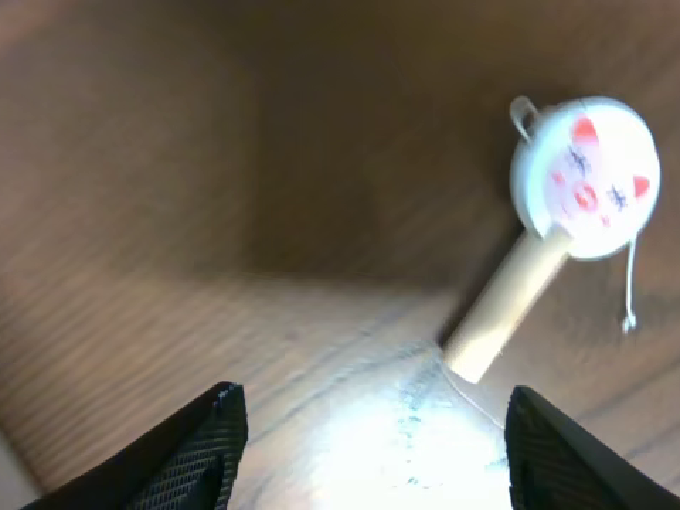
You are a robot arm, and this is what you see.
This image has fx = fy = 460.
**How far into the scene is the surface at (567, 208), counting from the camera? Roughly is fine.**
14 centimetres

**In the actual world, the surface at (196, 292) is how far from the surface at (567, 208)? Roughly is fine.**
13 centimetres

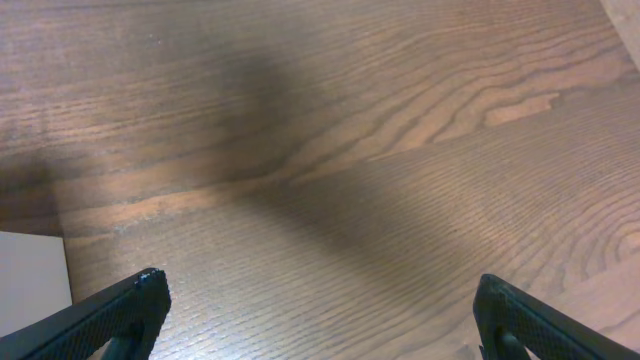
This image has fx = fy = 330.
**How far into the scene is the surface at (339, 210), counting from the camera? Roughly is fine.**
28 centimetres

**In the actual world, the surface at (111, 173) is how far from the surface at (205, 193)? Roughly is fine.**
7 centimetres

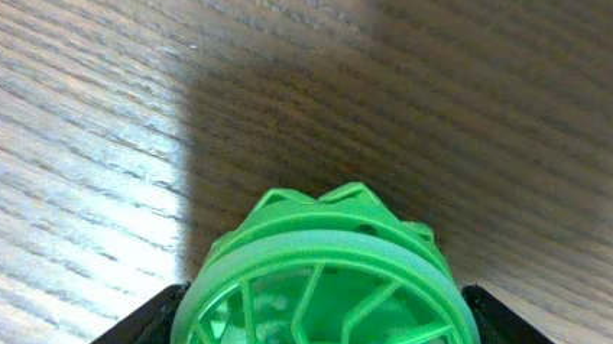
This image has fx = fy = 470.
**How far into the scene is the surface at (2, 181), counting from the camera? Roughly is fine.**
10 centimetres

**In the actual world, the surface at (2, 181) is how far from the surface at (529, 184)? Roughly is fine.**
11 centimetres

